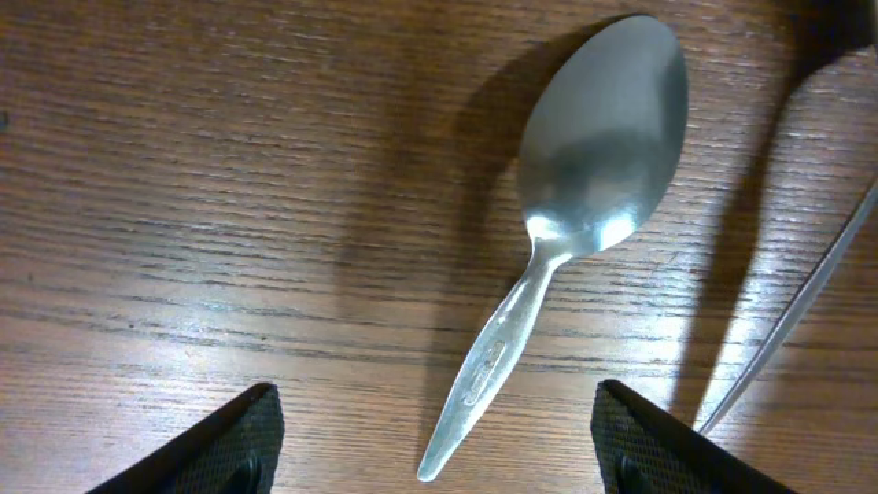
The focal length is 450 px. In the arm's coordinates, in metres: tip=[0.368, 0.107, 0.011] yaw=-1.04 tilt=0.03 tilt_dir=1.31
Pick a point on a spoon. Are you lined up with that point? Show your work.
Spoon: pixel (583, 163)
Spot straight below the gripper: (438, 344)
Gap right in the picture ~ 0.029 m
Gap up in the picture ~ 0.049 m
Picture right, in the arm's axes = (cos(yaw), sin(yaw)) = (cos(-1.04), sin(-1.04)) = (0.506, -0.862)
Picture up, in the arm's axes = (-sin(yaw), cos(yaw)) = (0.862, 0.506)
Move = gap right * picture right + gap up * picture up = 0.029 * (0.506, -0.862) + 0.049 * (0.862, 0.506) = (0.057, 0.000) m
Goal = tip + move = (0.368, 0.107) + (0.057, 0.000) = (0.425, 0.107) m
Length of the move = sqrt(0.057**2 + 0.000**2) = 0.057 m
Lined up (within 0.02 m)? 0.057 >= 0.02, so no
